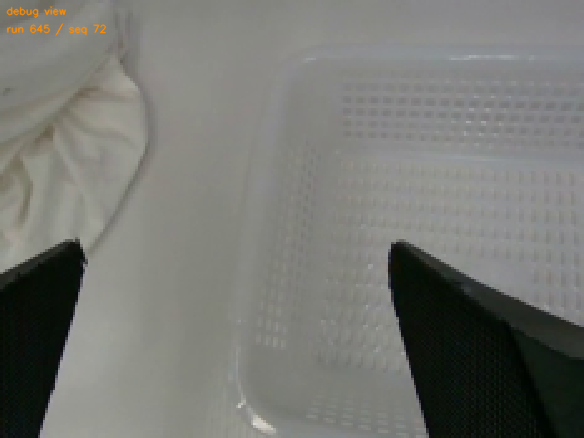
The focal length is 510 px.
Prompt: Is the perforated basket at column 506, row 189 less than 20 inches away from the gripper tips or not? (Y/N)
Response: Y

